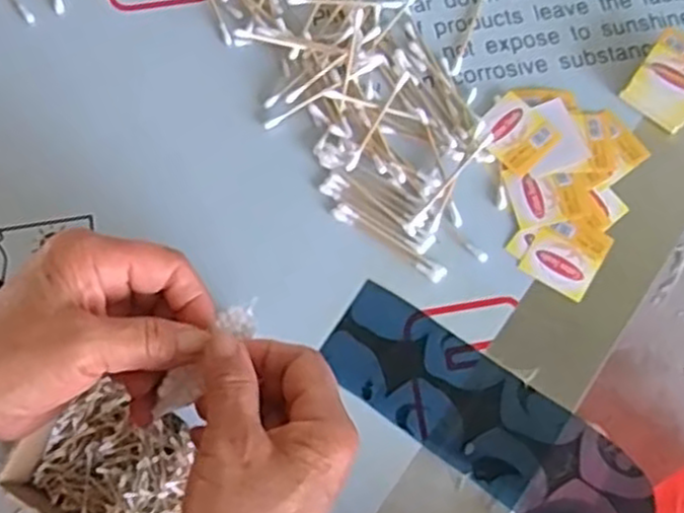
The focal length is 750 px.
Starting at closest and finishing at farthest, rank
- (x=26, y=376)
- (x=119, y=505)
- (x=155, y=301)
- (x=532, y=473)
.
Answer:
1. (x=26, y=376)
2. (x=155, y=301)
3. (x=532, y=473)
4. (x=119, y=505)

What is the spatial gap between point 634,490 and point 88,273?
0.976 ft

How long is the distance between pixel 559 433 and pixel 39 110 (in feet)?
1.179

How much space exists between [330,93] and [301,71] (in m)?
0.026

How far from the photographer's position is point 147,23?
480 millimetres

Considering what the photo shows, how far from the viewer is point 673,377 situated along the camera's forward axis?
0.872 m

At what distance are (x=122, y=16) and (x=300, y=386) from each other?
292 millimetres

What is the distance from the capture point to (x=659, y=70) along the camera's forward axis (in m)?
0.445

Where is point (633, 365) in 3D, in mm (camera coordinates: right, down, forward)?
(341, 127, 877)

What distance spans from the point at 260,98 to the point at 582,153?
0.645 ft

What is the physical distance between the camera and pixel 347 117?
45.2 centimetres

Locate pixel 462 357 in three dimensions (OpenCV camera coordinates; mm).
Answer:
(67, 56, 417)

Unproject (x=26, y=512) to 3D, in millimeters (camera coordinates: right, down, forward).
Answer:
(-339, 276, 814)

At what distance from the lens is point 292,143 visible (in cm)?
45.4

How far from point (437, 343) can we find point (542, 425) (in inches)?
2.79

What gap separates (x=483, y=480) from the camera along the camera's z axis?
1.303 feet

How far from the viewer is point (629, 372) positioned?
0.877m

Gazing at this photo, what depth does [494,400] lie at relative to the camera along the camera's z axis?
1.344 feet

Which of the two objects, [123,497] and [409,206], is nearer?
[409,206]

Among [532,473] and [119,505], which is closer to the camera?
[532,473]

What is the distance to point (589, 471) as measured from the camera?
0.398m

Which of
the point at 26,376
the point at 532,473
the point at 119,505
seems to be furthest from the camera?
the point at 119,505

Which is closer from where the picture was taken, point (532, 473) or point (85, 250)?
point (85, 250)
